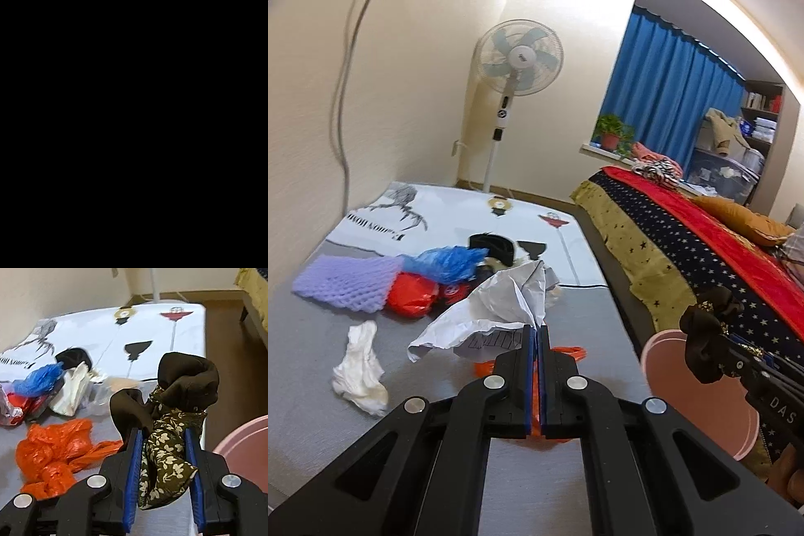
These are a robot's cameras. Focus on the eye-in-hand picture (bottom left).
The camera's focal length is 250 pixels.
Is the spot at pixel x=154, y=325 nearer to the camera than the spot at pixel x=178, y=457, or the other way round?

The spot at pixel x=178, y=457, by the look of it.

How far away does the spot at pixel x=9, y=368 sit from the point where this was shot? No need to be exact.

Approximately 51 cm.

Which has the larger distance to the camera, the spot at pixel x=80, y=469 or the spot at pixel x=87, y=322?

That would be the spot at pixel x=87, y=322.

